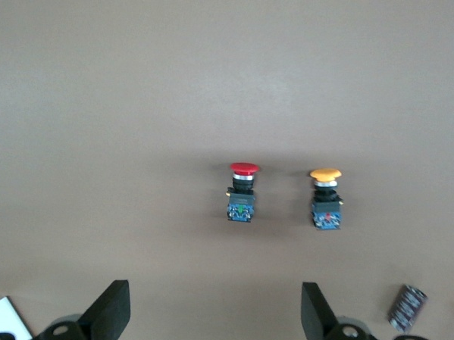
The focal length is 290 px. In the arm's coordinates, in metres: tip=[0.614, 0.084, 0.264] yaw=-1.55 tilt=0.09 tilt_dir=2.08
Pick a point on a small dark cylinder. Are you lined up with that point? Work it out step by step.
Small dark cylinder: pixel (406, 307)
Spot straight below the gripper: (242, 199)
Gap right in the image ≈ 0.233 m
Gap up in the image ≈ -0.162 m
Image right, in the arm's axes = (cos(yaw), sin(yaw)) = (cos(-1.55), sin(-1.55)) = (0.021, -1.000)
Image up, in the arm's axes = (-sin(yaw), cos(yaw)) = (1.000, 0.021)
Move = gap right × image right + gap up × image up = 0.233 × (0.021, -1.000) + (-0.162) × (1.000, 0.021) = (-0.157, -0.236) m
Target = tip + move = (0.614, 0.084) + (-0.157, -0.236) = (0.457, -0.152) m
Length of the move = √((-0.157)² + (-0.236)²) = 0.283 m
Lined up (within 0.02 m)? 0.283 ≥ 0.02, so no
